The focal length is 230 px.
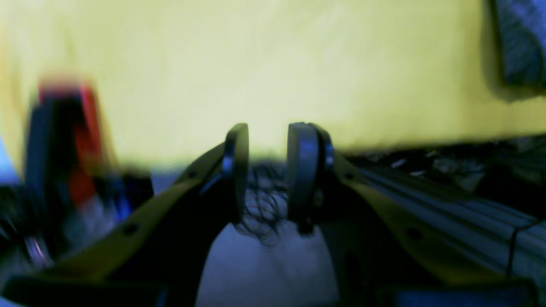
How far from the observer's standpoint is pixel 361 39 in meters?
0.18

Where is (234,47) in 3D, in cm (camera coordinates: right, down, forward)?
(-3.1, -7.8, 16.6)

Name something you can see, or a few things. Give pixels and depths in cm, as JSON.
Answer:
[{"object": "T-shirt", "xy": [520, 42], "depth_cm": 19.0}]

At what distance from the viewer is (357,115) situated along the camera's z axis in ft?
0.61

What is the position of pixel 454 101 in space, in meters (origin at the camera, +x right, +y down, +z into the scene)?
(0.152, -0.047, 0.197)

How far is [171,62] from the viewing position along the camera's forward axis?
16.3 cm

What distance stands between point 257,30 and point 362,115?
10.4cm

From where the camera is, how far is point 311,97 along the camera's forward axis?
0.590ft

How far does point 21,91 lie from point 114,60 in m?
0.07

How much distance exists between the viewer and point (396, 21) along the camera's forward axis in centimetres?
17.8

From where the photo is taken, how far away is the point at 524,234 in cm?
20.9

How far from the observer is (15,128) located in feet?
0.51

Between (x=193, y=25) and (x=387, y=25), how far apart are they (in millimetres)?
146

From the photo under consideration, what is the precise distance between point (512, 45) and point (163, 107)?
28.8cm

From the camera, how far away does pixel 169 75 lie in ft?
0.54
